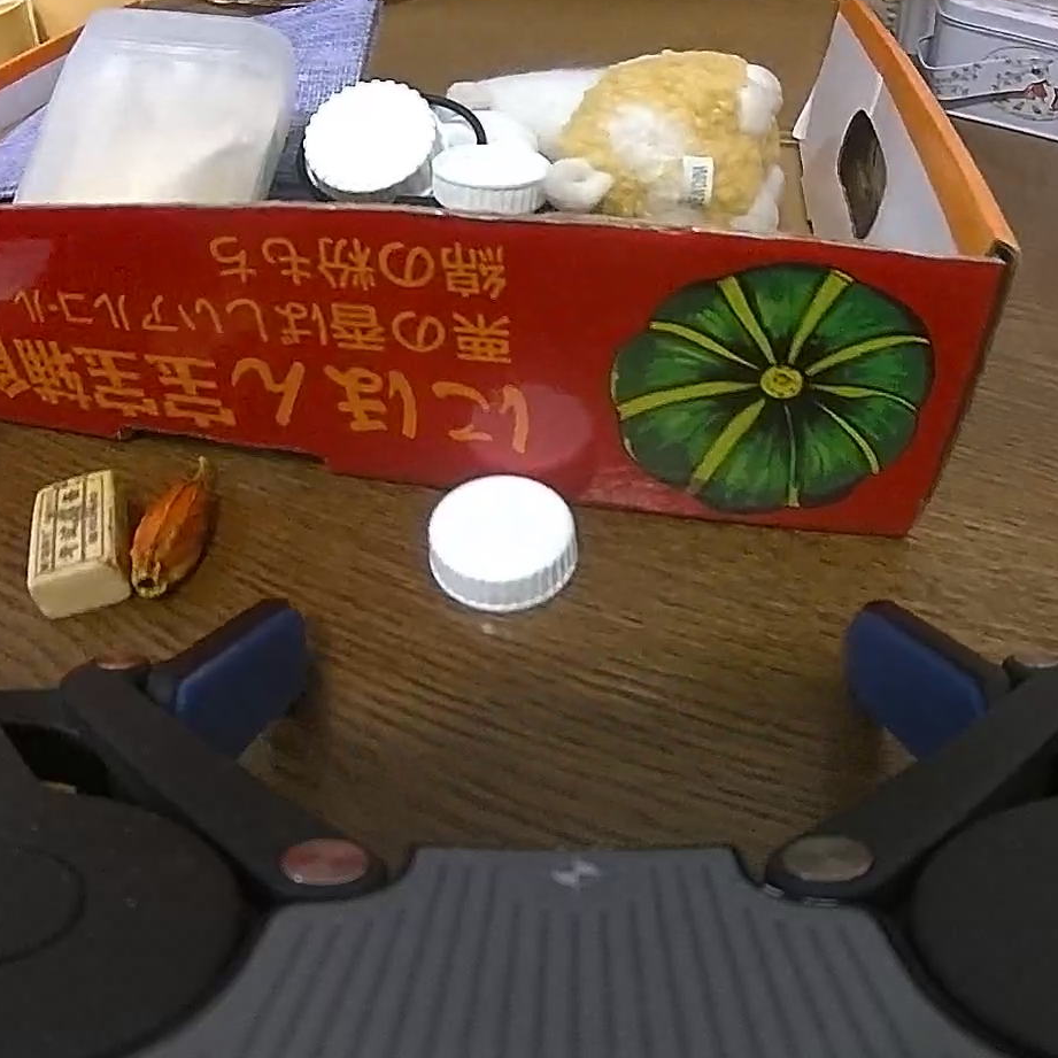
Ignore everything else; how wide is the small white cap near (502, 533), in cm?
2.9
Camera distance of the red box near (789, 377), in cm?
15.1
The plush toy near (662, 139) and the purple cloth near (330, 30): which of them is farther from the lens?
purple cloth
Tell me the distance between the camera and the small white cap near (502, 533). Use cm.
16.5
